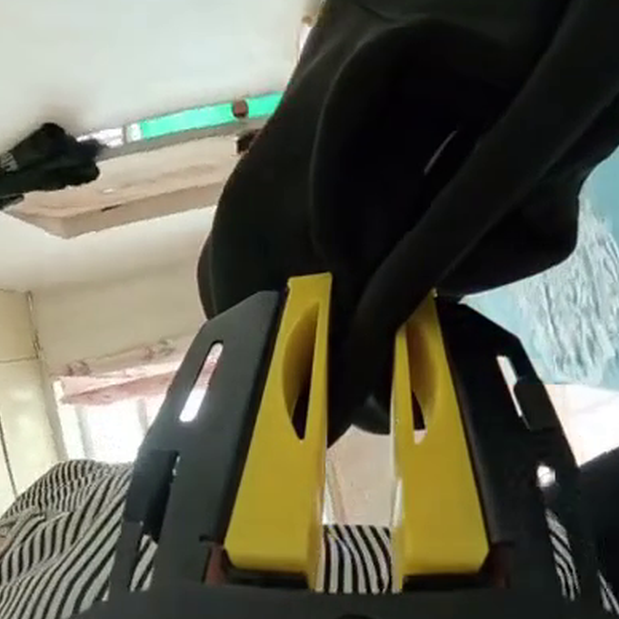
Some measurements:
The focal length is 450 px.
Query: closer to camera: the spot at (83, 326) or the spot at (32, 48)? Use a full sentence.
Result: Weighing the spot at (83, 326) against the spot at (32, 48) for camera distance, the nearer is the spot at (32, 48).
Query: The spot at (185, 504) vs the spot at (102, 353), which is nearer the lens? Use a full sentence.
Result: Of the spot at (102, 353) and the spot at (185, 504), the one nearer the lens is the spot at (185, 504).
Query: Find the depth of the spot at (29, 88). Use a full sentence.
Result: Relative to the camera, the spot at (29, 88) sits at a depth of 1.15 m.
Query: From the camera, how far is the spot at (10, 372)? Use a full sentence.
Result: The range from the camera to the spot at (10, 372) is 3.20 m.
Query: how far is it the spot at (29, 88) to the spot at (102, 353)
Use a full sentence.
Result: The straight-line distance between the spot at (29, 88) and the spot at (102, 353) is 2.82 m.
